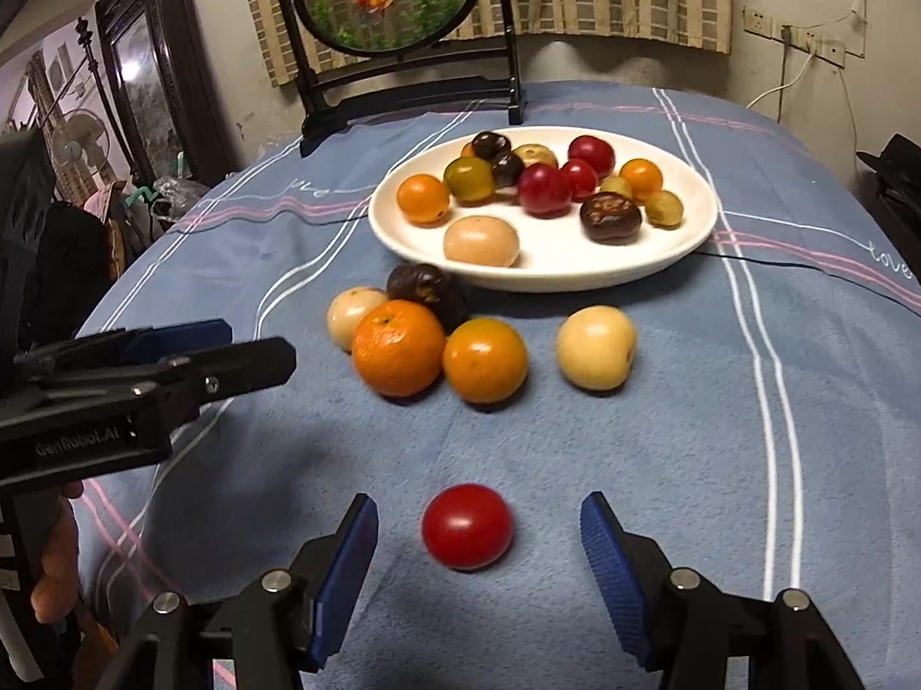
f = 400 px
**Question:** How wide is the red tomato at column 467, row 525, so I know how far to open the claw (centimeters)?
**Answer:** Close to 3.2 centimeters.

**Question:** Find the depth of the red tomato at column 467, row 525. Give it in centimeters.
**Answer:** Looks like 13.0 centimeters.

